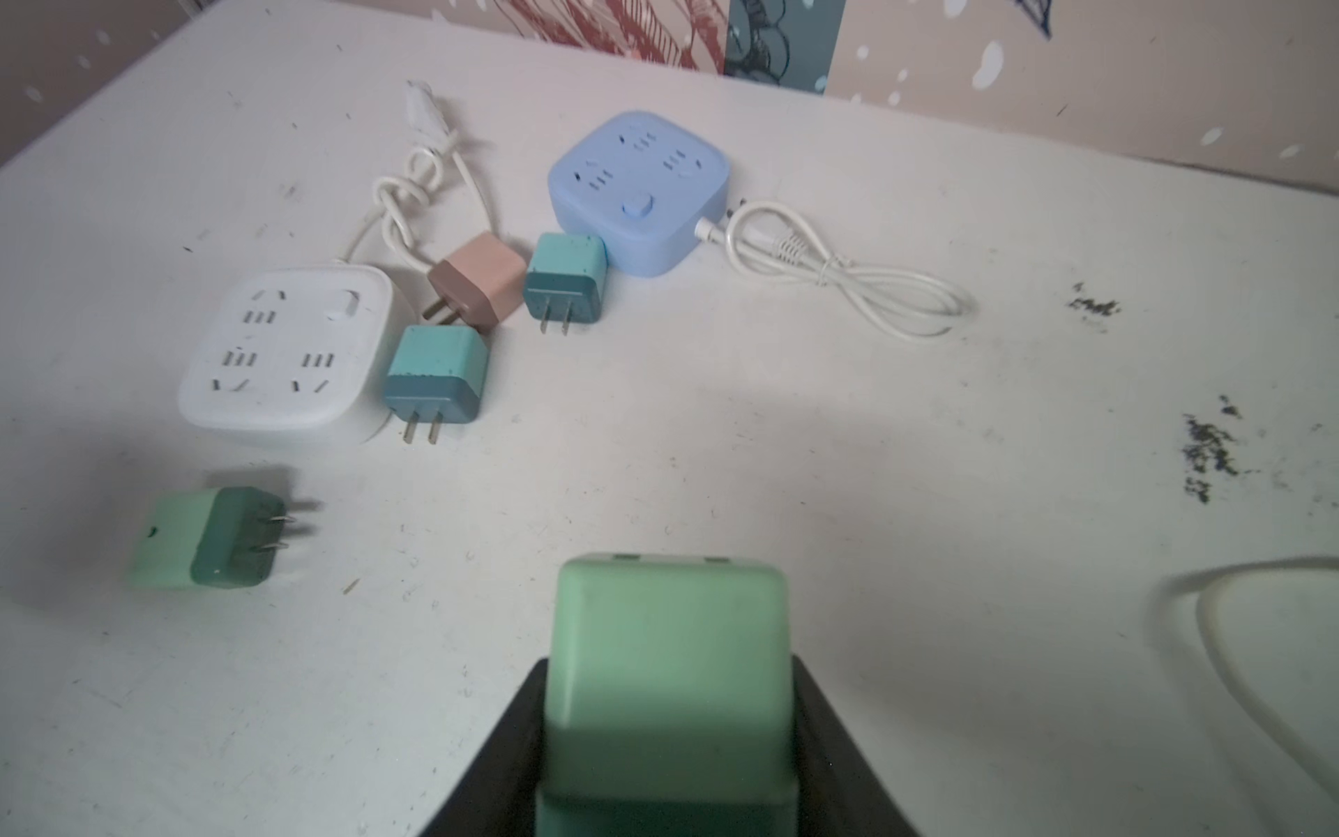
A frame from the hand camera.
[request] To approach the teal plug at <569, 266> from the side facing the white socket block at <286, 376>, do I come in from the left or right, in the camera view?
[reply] Left
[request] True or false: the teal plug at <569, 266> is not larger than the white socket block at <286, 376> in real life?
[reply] True
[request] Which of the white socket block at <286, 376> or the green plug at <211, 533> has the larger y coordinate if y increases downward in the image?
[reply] The green plug
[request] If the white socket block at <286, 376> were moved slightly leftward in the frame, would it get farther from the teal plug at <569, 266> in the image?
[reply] Yes
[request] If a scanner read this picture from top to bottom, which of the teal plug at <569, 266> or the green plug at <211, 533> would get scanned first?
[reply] The teal plug
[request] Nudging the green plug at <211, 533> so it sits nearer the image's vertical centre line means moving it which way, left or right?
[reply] Right
